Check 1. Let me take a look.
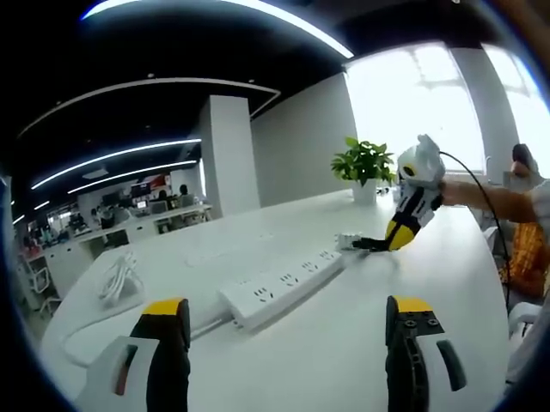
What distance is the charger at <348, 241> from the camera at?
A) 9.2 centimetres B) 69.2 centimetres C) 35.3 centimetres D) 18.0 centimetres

C

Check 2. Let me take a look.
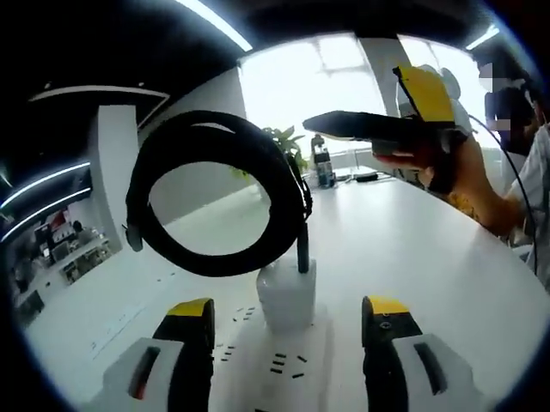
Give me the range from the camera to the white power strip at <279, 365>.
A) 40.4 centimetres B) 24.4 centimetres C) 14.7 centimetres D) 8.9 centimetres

D

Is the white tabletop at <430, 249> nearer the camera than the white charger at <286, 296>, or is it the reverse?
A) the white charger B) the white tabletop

A

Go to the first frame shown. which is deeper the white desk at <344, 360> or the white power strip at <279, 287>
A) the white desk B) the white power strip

B

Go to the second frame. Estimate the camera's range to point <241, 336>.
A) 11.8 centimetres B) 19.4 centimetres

A

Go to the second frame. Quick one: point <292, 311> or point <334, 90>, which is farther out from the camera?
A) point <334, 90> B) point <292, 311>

A

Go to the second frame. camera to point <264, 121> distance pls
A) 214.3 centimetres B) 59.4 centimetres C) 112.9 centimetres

A

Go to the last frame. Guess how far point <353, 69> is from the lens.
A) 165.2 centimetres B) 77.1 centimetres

A

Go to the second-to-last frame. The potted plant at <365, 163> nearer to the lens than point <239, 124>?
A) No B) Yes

B

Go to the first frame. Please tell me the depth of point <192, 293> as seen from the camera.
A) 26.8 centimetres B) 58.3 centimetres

A

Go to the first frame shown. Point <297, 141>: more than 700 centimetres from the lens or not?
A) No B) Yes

A

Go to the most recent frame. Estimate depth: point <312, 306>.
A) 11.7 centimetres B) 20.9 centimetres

A

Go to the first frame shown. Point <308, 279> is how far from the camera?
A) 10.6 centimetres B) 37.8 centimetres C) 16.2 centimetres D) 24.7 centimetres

D

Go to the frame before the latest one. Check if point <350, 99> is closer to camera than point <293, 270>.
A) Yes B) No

B

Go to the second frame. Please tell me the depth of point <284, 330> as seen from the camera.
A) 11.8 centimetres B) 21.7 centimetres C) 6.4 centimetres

A

